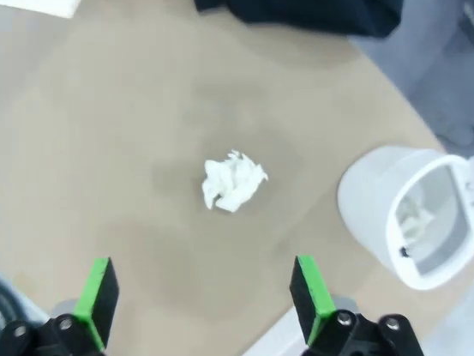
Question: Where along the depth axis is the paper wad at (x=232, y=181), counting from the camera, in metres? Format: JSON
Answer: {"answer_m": 0.366}

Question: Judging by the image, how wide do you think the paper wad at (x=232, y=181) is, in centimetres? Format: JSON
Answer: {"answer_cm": 7.4}

